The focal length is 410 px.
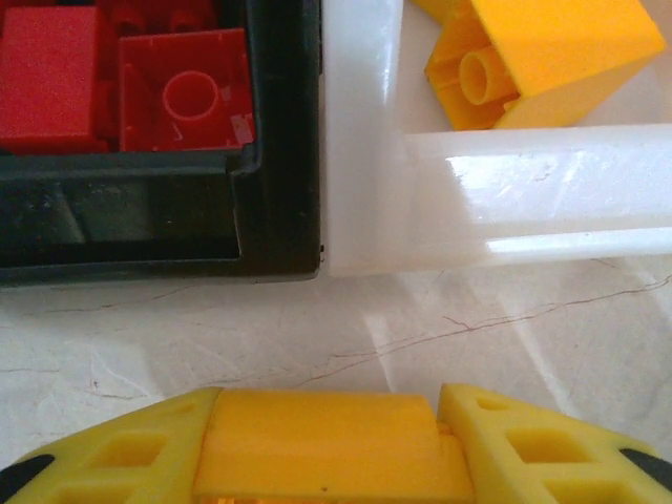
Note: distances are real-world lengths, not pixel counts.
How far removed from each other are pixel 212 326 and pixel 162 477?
0.051 metres

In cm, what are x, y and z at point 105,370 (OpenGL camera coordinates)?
(-5.7, -3.0, -10.4)

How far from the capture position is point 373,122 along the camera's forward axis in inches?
2.61

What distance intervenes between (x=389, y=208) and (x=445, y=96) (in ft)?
0.194

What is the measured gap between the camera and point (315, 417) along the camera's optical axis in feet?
0.252

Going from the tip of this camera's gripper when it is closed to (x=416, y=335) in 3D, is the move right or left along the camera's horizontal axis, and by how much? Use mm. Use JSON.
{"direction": "right", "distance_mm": 22}

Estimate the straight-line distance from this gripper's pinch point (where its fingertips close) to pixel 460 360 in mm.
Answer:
38

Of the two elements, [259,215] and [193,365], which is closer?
[259,215]

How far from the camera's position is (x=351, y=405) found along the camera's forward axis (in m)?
0.080

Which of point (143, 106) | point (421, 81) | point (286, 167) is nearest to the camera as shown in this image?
point (286, 167)

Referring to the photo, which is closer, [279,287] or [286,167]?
[286,167]

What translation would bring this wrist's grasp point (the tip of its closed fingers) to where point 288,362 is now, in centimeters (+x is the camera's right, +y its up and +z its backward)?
(-1.2, 0.7, -1.4)

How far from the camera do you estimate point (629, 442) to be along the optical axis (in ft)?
0.213

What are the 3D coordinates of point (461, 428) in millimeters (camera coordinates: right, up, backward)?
(25, -33, -77)

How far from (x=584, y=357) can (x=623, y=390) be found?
0.013 metres

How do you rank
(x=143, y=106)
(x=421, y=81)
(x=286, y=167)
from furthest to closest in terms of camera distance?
1. (x=421, y=81)
2. (x=143, y=106)
3. (x=286, y=167)

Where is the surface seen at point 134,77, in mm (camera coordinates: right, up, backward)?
(-45, 41, -95)

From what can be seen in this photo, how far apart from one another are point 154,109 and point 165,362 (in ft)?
0.209

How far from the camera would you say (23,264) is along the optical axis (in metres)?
0.078

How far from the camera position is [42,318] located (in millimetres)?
106

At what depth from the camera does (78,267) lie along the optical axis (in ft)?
0.258

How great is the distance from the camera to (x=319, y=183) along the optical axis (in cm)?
7.1

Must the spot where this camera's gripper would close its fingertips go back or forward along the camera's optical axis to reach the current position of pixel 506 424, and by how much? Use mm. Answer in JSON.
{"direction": "back", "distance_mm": 22}

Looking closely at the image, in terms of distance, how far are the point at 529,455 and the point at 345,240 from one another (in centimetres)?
5.0

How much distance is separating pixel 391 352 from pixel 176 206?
0.215 feet

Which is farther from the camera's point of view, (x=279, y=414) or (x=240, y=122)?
(x=240, y=122)

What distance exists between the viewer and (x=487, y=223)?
0.082 meters
